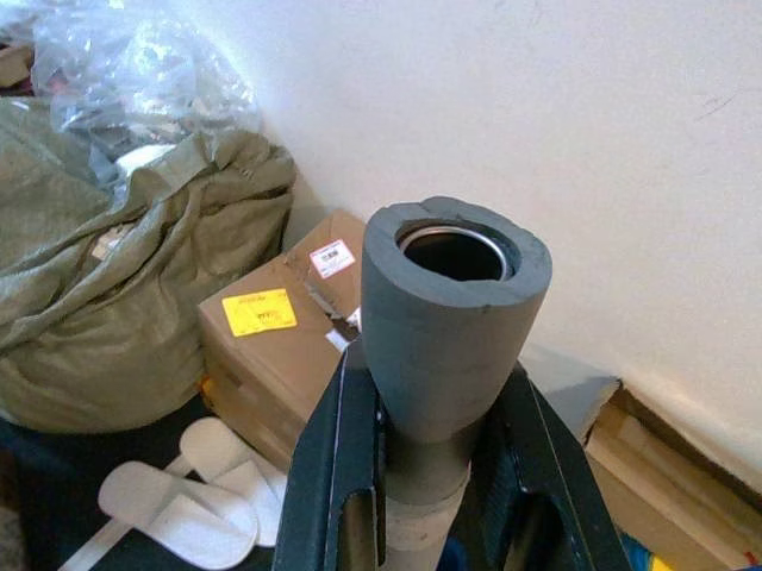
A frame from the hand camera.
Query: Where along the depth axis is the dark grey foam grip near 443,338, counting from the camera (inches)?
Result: 2.4 inches
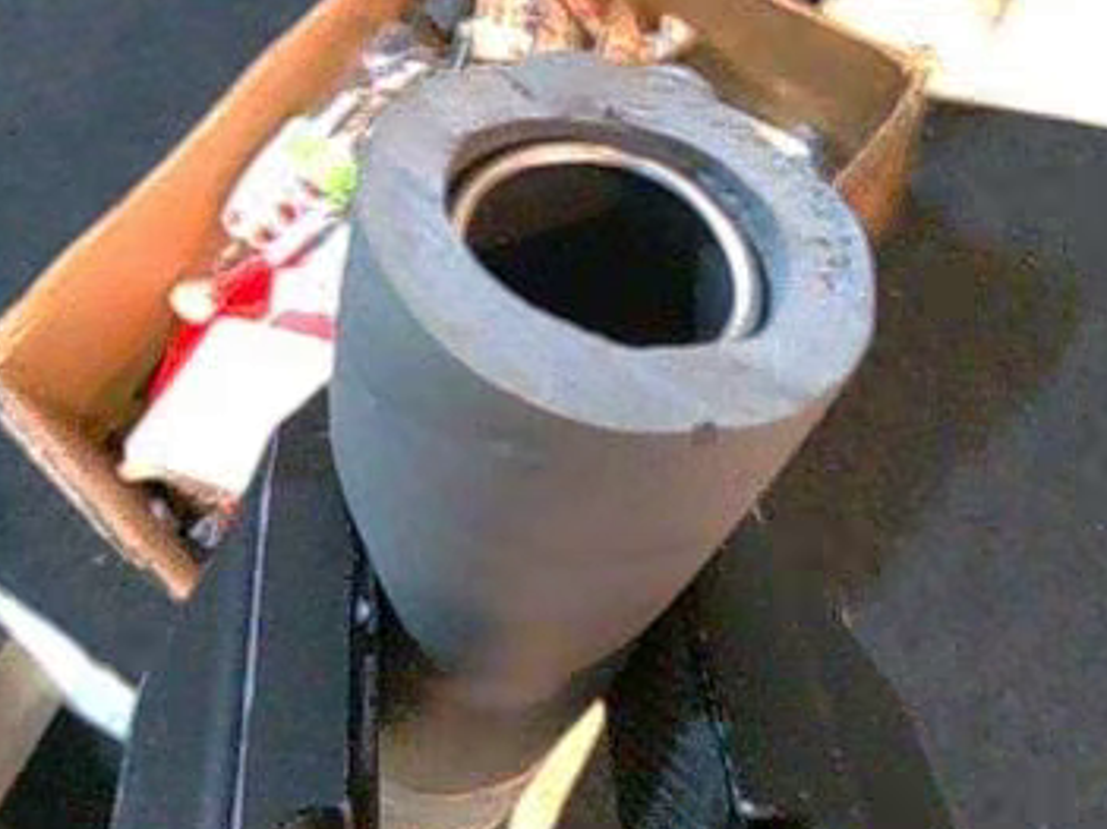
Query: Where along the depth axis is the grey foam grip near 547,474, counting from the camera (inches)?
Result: 2.4 inches
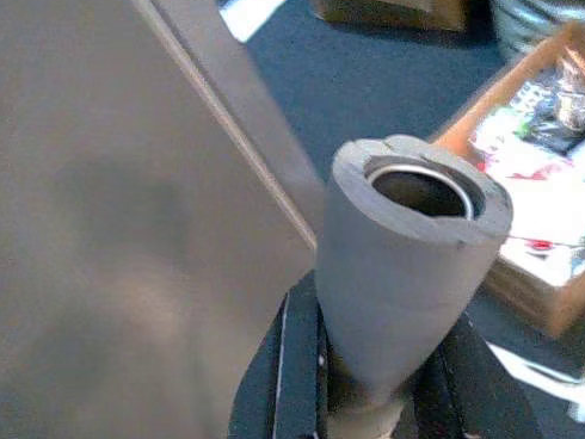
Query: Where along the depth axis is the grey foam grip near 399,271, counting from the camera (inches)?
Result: 2.4 inches
